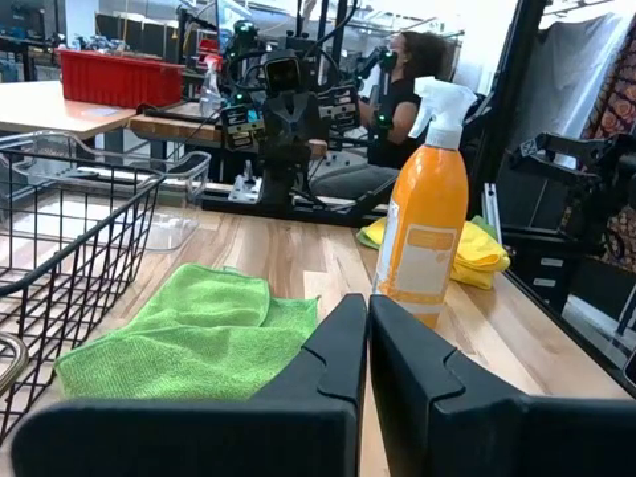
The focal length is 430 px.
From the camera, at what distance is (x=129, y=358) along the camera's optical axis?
0.33 m

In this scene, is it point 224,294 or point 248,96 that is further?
point 248,96

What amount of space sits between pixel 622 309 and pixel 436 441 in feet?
9.10

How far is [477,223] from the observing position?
0.70m

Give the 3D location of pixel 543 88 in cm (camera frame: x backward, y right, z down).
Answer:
(-305.4, 164.2, -109.4)

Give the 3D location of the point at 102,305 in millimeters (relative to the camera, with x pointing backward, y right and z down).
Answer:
(-421, -209, 65)

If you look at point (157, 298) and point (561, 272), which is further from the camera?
point (561, 272)

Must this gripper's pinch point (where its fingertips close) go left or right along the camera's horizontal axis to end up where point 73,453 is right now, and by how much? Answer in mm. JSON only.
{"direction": "left", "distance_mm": 34}

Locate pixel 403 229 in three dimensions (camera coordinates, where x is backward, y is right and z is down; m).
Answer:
(-0.435, 0.087, -0.009)

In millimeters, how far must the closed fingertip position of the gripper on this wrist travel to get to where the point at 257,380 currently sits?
246

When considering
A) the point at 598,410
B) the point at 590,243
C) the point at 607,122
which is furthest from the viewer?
the point at 607,122

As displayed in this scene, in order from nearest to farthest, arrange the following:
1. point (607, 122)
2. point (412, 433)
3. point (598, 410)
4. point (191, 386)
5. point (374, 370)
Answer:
point (598, 410), point (412, 433), point (374, 370), point (191, 386), point (607, 122)

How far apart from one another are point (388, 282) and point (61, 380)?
1.007ft

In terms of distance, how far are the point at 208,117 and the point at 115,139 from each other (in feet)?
1.48

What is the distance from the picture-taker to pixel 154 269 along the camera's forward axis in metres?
0.52

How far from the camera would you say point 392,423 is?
0.261 feet

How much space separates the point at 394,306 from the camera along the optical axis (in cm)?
9.6

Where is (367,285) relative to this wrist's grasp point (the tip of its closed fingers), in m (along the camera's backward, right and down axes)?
(-0.439, 0.050, 0.040)

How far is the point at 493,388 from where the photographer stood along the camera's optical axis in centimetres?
6.1

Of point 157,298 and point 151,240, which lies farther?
point 151,240

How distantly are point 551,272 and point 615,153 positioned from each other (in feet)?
0.78

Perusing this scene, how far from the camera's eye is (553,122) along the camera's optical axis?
113.48 inches

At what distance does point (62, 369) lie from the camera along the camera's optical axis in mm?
309

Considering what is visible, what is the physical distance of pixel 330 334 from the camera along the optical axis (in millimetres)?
80

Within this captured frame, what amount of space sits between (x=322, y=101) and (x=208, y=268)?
0.26 meters

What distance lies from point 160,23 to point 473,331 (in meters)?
4.28

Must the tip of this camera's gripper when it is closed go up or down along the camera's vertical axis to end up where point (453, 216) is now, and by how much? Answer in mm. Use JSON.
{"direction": "up", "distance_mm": 42}
